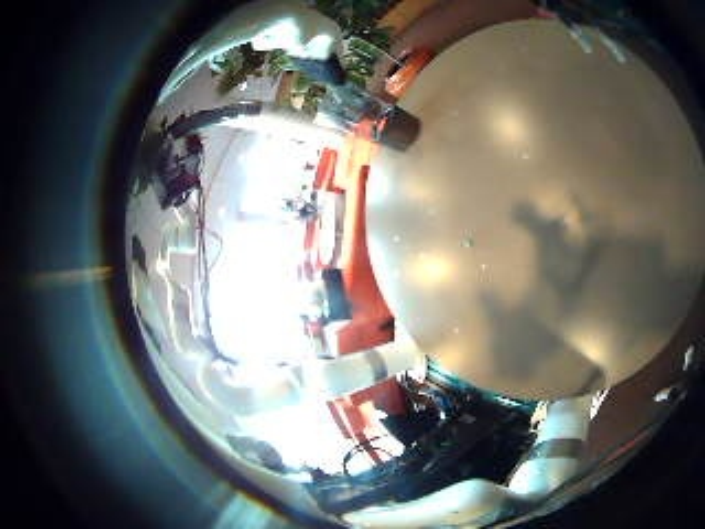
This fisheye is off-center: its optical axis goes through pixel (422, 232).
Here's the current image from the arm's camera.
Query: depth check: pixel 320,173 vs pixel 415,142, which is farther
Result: pixel 320,173
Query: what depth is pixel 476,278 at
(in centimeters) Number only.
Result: 26.2
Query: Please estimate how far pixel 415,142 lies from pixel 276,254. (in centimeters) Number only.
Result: 544.6
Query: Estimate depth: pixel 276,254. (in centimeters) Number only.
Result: 374.2
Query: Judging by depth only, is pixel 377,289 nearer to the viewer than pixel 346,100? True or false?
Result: False
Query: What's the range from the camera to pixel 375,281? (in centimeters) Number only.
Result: 108.9
